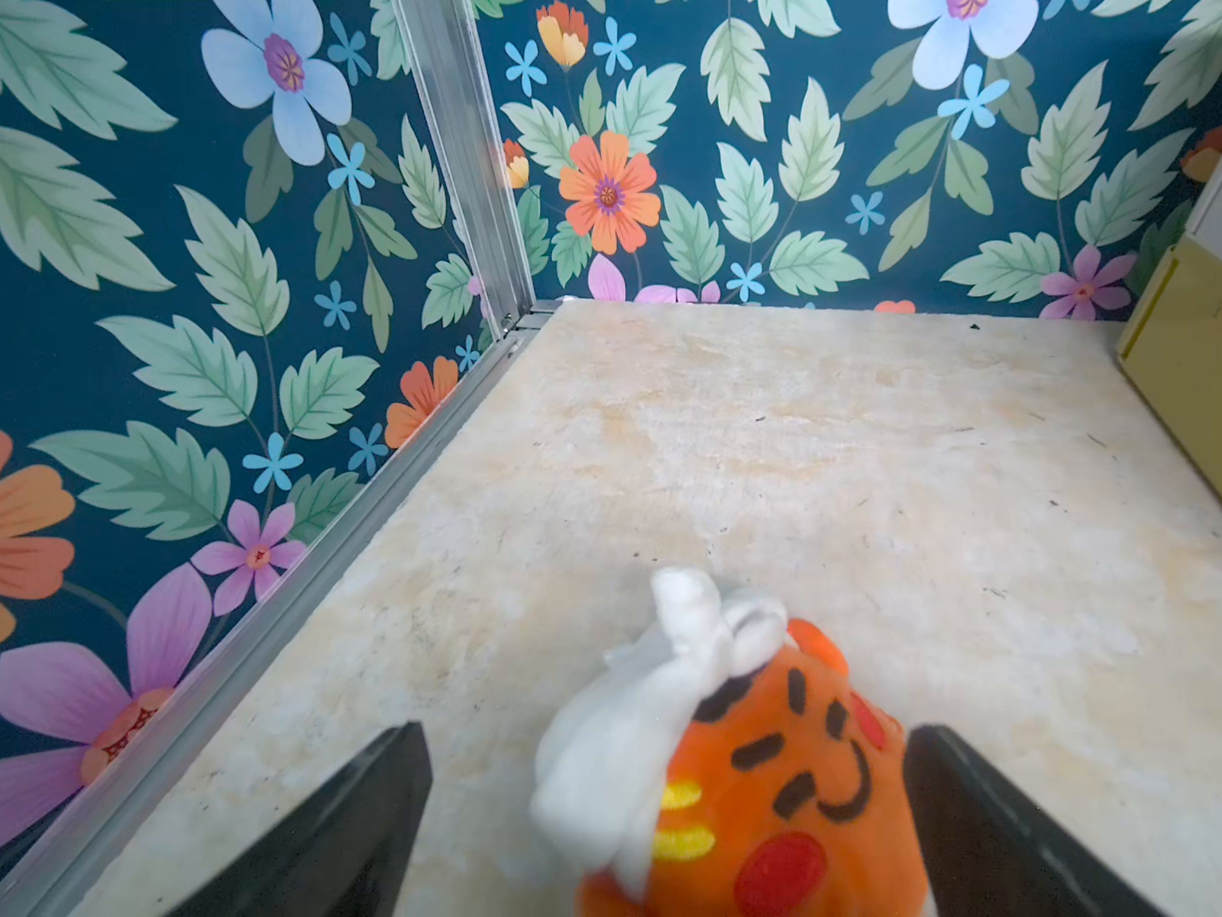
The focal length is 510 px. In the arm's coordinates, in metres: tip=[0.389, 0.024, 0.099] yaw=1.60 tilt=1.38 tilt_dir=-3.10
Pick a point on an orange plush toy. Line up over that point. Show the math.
Orange plush toy: pixel (776, 777)
Going straight down, the gripper lands at: (686, 823)
Gap right in the picture ≈ 0.022 m
Gap up in the picture ≈ 0.008 m
Picture right, in the arm's axes = (cos(yaw), sin(yaw)) = (cos(1.60), sin(1.60)) = (-0.029, 1.000)
Picture up, in the arm's axes = (-sin(yaw), cos(yaw)) = (-1.000, -0.029)
Move = gap right · picture right + gap up · picture up = 0.022 · (-0.029, 1.000) + 0.008 · (-1.000, -0.029) = (-0.009, 0.022) m
New position = tip + move = (0.389, 0.024) + (-0.009, 0.022) = (0.380, 0.046) m
Distance to move = √((-0.009)² + 0.022²) = 0.024 m
Lined up before moving (within 0.02 m)? 0.024 ≥ 0.02, so no
